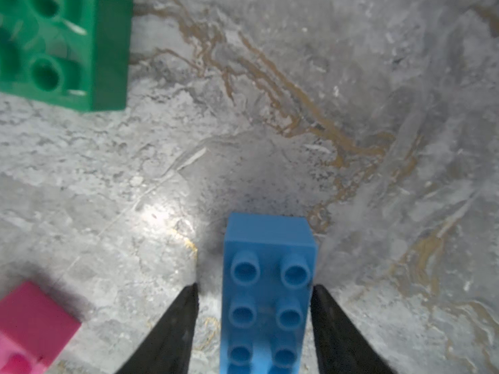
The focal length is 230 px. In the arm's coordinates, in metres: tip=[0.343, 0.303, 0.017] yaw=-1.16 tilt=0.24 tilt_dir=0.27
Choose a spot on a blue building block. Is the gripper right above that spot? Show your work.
Blue building block: at (270, 246)
Going straight down, the gripper lands at: (256, 300)
Offset right in the picture ~ 0.004 m
Offset up in the picture ~ 0.031 m
Picture right, in the arm's axes = (cos(yaw), sin(yaw)) = (cos(-1.16), sin(-1.16)) = (0.399, -0.917)
Picture up, in the arm's axes = (-sin(yaw), cos(yaw)) = (0.917, 0.399)
Move = offset right * picture right + offset up * picture up = 0.004 * (0.399, -0.917) + 0.031 * (0.917, 0.399) = (0.030, 0.009) m
Target = tip + move = (0.343, 0.303) + (0.030, 0.009) = (0.373, 0.312) m
Distance to move = sqrt(0.030**2 + 0.009**2) = 0.031 m
Lined up (within 0.02 m)? 0.031 >= 0.02, so no
